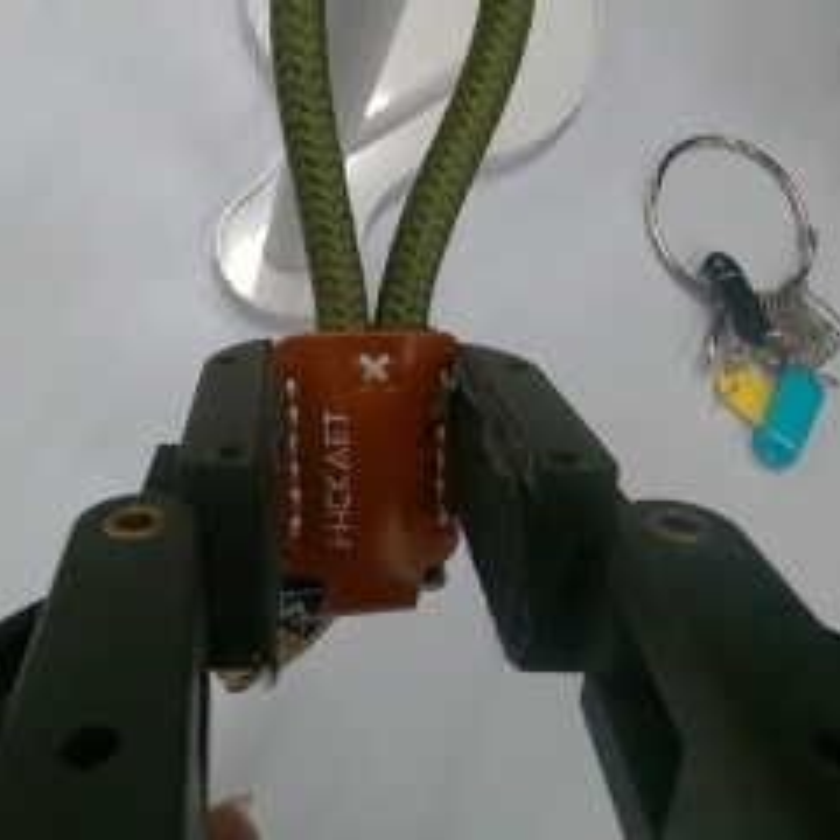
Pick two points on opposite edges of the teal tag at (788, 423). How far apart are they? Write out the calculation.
True size ≈ 4.6 cm
Opposite edges: (769, 464), (812, 372)
Size in the image = √((812 − 769)² + (464 − 372)²) = 102 px
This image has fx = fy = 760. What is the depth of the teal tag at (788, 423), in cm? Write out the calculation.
Distance from the camera = focal length × true size / size in the image = 760 × 4.6 / 102 = 34.3 cm
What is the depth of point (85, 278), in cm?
29.8
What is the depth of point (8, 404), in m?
0.283
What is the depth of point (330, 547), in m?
0.096
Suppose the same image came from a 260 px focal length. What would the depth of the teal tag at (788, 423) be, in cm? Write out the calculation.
Distance from the camera = focal length × true size / size in the image = 260 × 4.6 / 102 = 11.7 cm
